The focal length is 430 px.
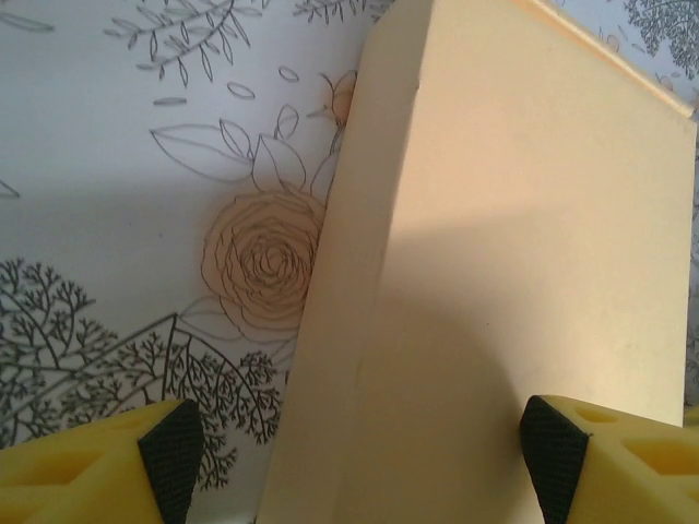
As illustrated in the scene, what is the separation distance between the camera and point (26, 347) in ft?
0.29

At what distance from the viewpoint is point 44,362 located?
0.09 meters

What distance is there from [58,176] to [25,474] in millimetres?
63

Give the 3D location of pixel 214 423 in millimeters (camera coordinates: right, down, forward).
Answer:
(-34, 40, 105)

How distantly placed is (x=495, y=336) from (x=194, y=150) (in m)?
0.09

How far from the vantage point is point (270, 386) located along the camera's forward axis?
4.39 inches

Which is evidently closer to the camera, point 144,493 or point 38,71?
point 144,493

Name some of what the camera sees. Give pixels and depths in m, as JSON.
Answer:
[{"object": "tablecloth", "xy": [97, 165], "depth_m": 0.100}]

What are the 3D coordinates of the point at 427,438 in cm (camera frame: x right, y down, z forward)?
(1.5, 3.5, 8.3)

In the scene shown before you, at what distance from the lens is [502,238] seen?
9.6cm

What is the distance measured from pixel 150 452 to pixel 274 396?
42 millimetres

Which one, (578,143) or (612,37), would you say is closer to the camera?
(578,143)

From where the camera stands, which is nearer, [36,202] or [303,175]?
[36,202]

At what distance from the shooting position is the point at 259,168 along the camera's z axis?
0.12 meters

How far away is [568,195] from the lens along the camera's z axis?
107 mm

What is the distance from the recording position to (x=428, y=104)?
9.1 cm

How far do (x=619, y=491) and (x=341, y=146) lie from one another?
0.10 meters

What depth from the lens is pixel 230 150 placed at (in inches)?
4.47
